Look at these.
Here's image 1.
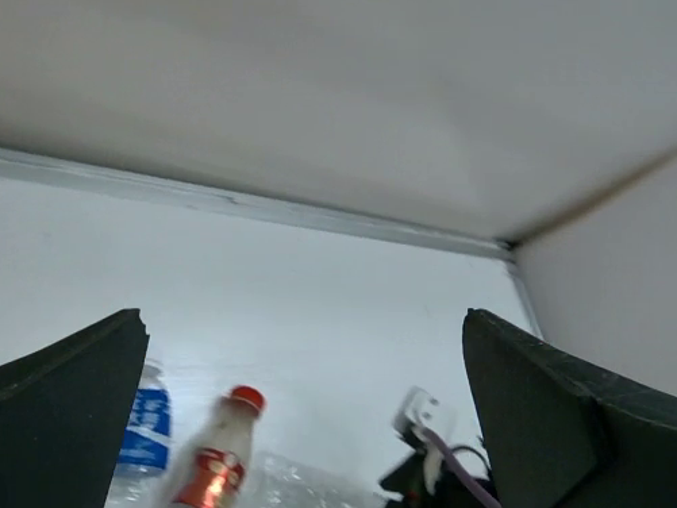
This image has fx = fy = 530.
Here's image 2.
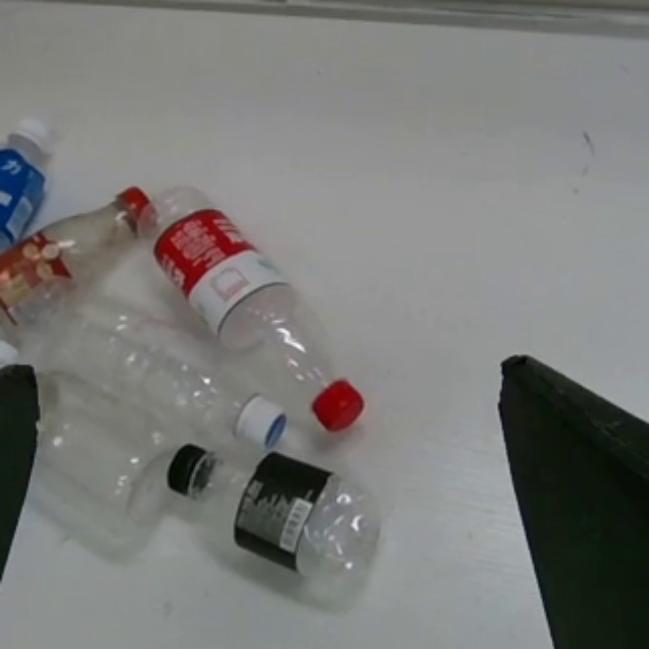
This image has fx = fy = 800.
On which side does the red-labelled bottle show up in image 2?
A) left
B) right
A
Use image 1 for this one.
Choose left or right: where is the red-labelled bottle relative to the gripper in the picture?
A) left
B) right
A
